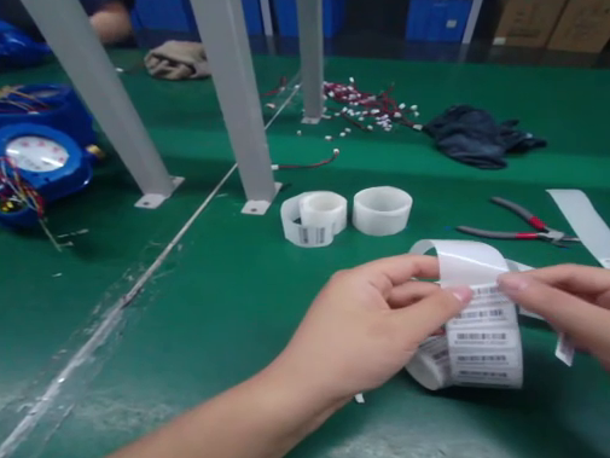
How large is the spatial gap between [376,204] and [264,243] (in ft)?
0.463

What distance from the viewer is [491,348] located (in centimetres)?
20.9

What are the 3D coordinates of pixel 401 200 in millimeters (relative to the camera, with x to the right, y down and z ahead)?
(112, -41, 430)

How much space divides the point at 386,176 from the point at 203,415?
0.475m

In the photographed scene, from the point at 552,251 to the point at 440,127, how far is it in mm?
349

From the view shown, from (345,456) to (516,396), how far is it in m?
0.143

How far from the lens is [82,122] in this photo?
0.573 metres

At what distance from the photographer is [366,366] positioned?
0.554ft

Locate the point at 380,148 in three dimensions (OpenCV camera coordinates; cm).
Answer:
(12.2, -16.3, 62.4)

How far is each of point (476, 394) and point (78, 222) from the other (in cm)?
50.2

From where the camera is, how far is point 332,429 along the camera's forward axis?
0.243m

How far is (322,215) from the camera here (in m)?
0.419

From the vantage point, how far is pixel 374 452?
0.224 metres

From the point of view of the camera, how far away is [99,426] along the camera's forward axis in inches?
10.17

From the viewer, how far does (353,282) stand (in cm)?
20.6

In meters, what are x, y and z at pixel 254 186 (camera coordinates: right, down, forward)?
(-0.058, -0.065, 0.485)

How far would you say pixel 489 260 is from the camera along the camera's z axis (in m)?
0.223
